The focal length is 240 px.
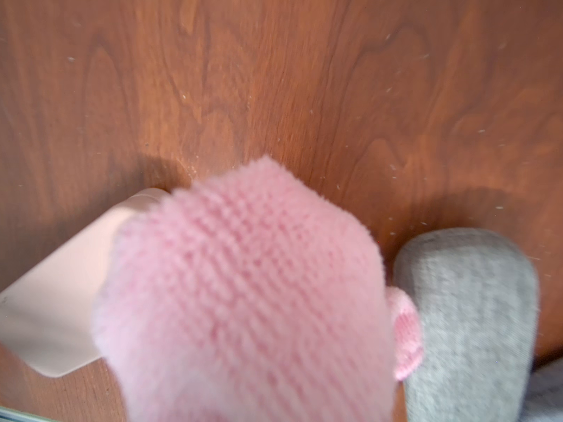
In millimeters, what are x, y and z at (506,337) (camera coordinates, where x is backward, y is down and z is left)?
(-108, 57, -109)

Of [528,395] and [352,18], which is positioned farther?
[528,395]

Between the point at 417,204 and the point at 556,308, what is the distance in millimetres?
114

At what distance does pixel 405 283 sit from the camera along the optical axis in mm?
118

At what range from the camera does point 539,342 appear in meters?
0.15

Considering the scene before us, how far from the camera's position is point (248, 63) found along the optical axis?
4.50 inches

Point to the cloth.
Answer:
(247,291)

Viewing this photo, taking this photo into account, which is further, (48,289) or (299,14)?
(48,289)

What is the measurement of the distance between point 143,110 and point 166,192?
0.140 ft

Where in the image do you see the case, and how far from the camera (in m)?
[53,303], 0.151 m

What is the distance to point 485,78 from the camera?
0.10 m

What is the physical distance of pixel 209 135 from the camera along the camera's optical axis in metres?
0.13

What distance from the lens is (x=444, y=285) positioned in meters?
0.11

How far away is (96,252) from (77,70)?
0.09 m

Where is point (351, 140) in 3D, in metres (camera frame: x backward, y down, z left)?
(-0.120, -0.034, -0.036)

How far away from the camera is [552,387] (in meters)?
0.14

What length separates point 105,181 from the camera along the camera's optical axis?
0.15 meters

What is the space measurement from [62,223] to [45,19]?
10.9cm
